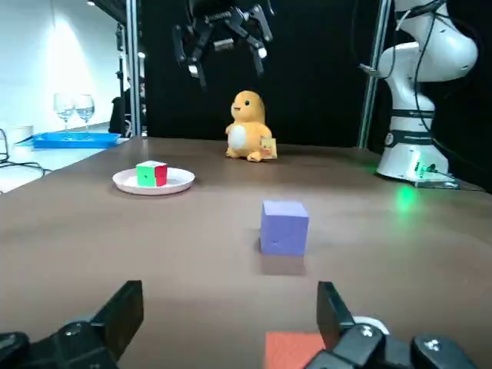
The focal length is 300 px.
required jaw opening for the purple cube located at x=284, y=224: 6.2 cm
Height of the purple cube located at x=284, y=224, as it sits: 6.1 cm
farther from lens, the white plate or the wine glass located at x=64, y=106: the wine glass
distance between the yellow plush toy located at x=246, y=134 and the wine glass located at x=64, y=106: 80.8 cm
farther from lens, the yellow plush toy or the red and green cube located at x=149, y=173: the yellow plush toy
